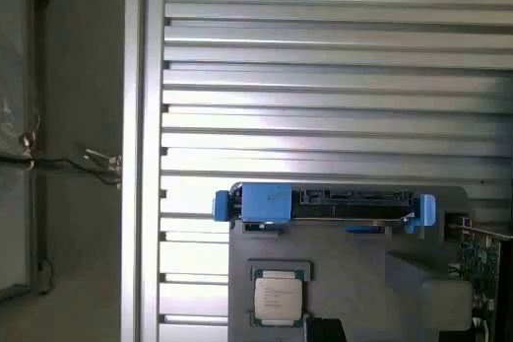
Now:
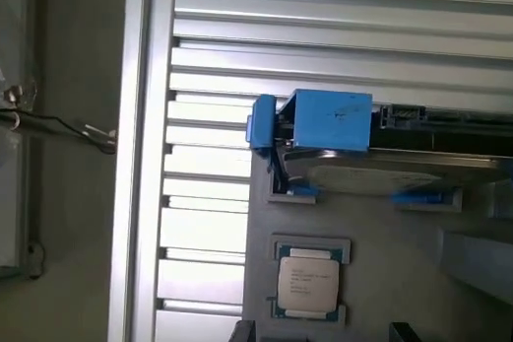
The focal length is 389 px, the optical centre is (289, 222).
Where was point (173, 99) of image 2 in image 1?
[165, 153]
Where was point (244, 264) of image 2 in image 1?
[228, 284]
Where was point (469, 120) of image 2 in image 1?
[358, 196]
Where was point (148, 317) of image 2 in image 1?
[152, 330]
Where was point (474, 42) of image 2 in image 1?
[404, 99]
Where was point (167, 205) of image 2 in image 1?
[164, 239]
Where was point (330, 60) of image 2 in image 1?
[289, 118]
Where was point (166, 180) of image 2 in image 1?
[163, 219]
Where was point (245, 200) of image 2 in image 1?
[227, 233]
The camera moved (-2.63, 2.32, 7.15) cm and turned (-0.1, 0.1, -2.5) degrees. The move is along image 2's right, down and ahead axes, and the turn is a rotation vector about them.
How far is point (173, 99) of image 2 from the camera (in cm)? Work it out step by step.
Same point in image 1: (165, 153)
Lens distortion: small
With the camera's turn undone = (165, 153) rotated by (0.1, -0.1, 2.5) degrees = (167, 147)
Shift in y = 147 − 99 = 48 px
Pixels from centre = 147 − 222 = -75 px
Depth = (focal length × move down − pixels from centre × move ahead) ÷ shift = (389 × 2.32 − (-75) × 7.15) ÷ 48 = (902.48 − (-536.25)) ÷ 48 = 1438.73 ÷ 48 = 30.0 cm
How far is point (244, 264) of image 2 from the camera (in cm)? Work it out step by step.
Same point in image 1: (228, 284)
Lens distortion: small
With the camera's turn undone = (228, 284) rotated by (0.1, -0.1, 2.5) degrees = (225, 281)
Shift in x = 225 − 244 = -19 px
Pixels from centre = 225 − 289 = -64 px
Depth = (focal length × move right − pixels from centre × move ahead) ÷ shift = (389 × (-2.63) − (-64) × 7.15) ÷ (-19) = (-1023.07 − (-457.6)) ÷ (-19) = -565.47 ÷ (-19) = 29.8 cm
